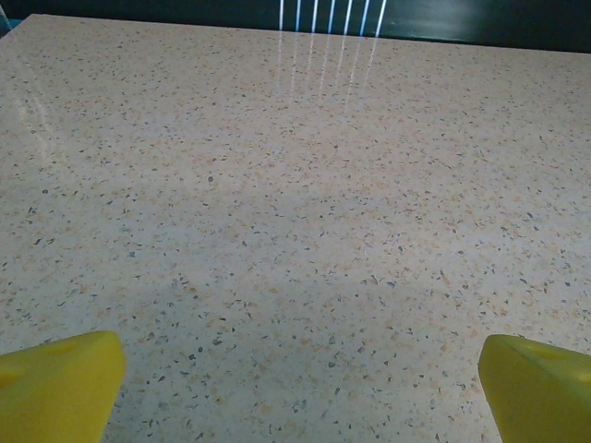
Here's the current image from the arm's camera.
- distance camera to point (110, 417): 0.141 m.
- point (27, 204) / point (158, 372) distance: 0.135 m.
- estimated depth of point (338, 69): 0.347 m.
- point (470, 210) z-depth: 0.233 m.
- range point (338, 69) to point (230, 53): 0.107 m.
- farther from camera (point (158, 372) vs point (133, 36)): Point (133, 36).
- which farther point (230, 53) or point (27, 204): Point (230, 53).
